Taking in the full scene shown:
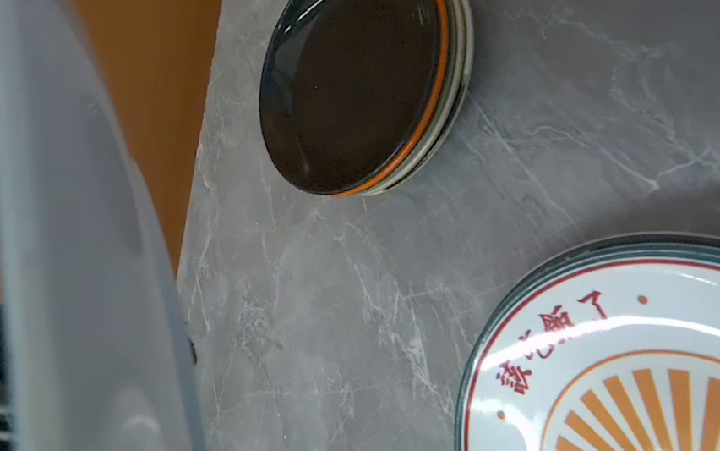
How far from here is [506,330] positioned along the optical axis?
30.0cm

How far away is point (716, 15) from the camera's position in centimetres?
27.0

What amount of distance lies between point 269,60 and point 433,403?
0.784ft

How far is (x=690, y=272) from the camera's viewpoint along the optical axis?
0.249 metres

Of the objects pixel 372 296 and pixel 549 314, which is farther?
pixel 372 296

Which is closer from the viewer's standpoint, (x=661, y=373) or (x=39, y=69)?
(x=39, y=69)

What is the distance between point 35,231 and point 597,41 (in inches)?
11.56

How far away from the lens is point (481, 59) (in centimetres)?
34.6

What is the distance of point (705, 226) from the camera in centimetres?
27.2

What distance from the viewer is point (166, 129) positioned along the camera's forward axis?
2.042 ft

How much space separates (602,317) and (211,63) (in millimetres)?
501

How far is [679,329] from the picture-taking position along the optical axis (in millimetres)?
260

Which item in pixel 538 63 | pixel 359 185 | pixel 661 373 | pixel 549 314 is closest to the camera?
pixel 661 373

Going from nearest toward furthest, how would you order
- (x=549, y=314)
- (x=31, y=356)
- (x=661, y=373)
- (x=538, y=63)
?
(x=31, y=356) < (x=661, y=373) < (x=549, y=314) < (x=538, y=63)

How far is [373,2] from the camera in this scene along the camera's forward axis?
36.2cm

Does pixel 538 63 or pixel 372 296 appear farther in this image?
pixel 372 296

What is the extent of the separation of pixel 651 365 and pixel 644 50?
0.408ft

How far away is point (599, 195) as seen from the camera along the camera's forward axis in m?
0.300

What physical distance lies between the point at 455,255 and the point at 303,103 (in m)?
0.140

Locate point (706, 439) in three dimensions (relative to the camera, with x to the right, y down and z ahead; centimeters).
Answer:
(11.6, 6.9, 25.5)

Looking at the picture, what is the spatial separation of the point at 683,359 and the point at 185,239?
47.2 centimetres

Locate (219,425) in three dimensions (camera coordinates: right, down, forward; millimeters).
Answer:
(-135, 176, 539)

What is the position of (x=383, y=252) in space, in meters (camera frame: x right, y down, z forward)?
(0.010, 0.015, 0.395)
